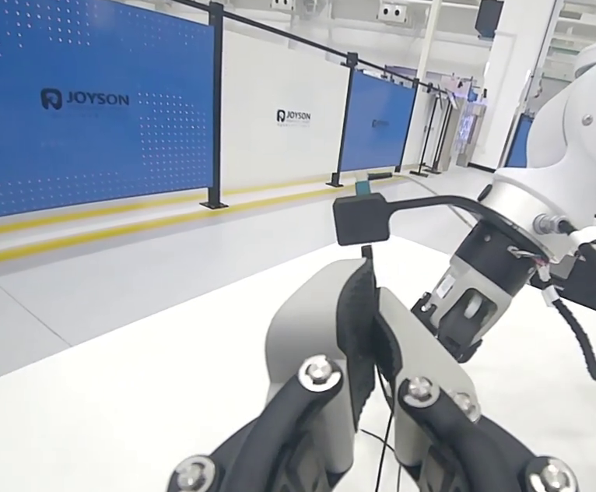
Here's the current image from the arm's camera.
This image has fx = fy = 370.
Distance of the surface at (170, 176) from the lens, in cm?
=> 239.5 centimetres
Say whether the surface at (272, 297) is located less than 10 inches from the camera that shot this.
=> No
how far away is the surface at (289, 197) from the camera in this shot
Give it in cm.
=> 319.1 centimetres
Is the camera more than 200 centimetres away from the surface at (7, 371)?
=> No
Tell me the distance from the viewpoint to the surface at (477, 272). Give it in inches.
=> 9.2 inches
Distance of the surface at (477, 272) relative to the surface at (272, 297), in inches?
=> 12.7 inches
